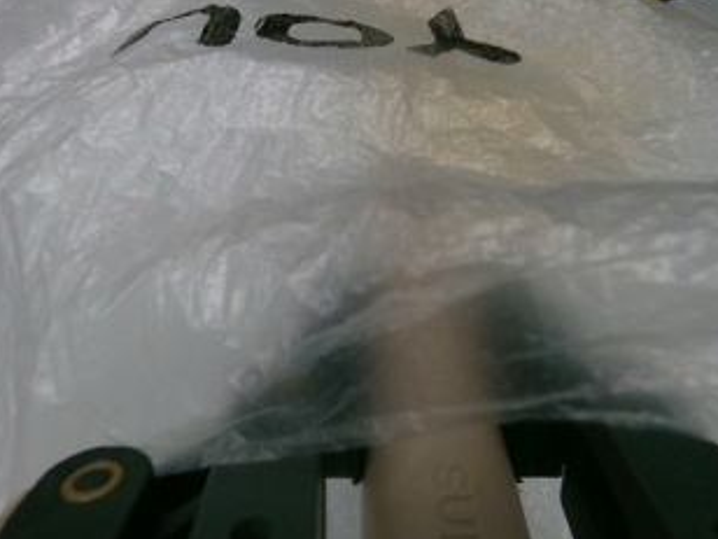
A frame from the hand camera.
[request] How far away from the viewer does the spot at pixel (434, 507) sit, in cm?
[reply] 6.4
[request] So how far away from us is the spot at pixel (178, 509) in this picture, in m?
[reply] 0.066
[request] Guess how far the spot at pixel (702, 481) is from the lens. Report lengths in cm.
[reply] 5.0
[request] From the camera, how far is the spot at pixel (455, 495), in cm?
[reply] 6.6
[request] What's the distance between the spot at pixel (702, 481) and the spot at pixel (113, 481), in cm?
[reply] 6.6
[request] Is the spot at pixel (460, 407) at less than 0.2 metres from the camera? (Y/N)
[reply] Y.
